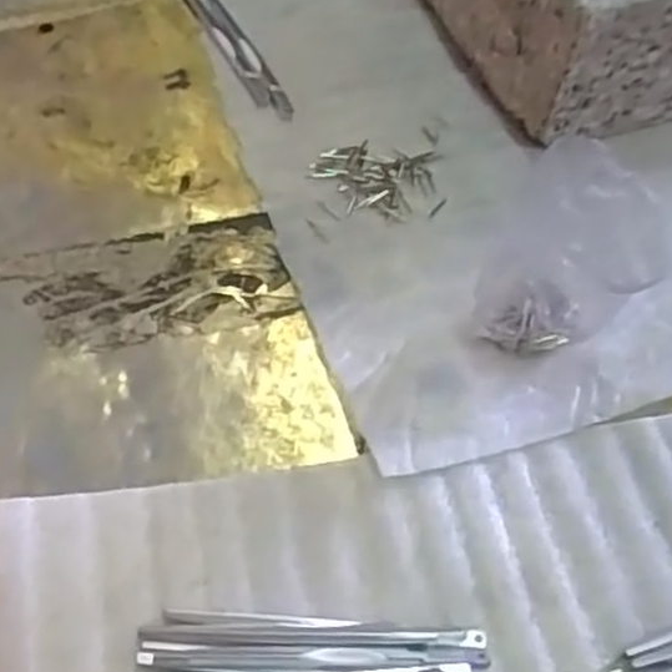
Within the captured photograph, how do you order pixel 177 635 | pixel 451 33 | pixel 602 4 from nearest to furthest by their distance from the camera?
pixel 177 635 < pixel 602 4 < pixel 451 33

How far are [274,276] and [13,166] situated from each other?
0.444 ft

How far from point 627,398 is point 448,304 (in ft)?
0.25

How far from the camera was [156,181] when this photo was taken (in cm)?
39.4

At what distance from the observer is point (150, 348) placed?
34.6cm

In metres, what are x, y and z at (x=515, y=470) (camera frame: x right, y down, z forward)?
(0.064, 0.049, 0.326)

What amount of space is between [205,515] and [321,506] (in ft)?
0.13

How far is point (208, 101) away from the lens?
1.407ft

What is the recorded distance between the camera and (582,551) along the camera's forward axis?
311 mm

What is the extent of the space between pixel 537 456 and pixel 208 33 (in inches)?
10.83

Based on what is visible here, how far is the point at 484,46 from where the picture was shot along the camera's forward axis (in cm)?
43.0

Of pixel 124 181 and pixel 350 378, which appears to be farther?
pixel 124 181

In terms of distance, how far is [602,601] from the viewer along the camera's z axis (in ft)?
0.99

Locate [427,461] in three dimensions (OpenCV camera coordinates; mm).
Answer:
(32, 45, 321)

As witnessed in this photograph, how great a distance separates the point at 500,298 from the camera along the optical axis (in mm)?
354

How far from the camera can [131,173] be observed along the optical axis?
1.297 ft

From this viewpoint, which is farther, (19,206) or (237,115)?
(237,115)

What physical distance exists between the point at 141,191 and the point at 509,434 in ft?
0.63

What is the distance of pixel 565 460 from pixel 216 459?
0.13 metres

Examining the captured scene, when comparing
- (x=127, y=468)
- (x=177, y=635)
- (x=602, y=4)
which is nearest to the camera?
(x=177, y=635)

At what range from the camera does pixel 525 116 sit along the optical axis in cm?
41.9

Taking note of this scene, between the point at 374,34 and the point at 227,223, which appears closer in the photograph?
the point at 227,223

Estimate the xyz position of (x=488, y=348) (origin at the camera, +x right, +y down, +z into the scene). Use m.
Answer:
(0.059, 0.005, 0.349)
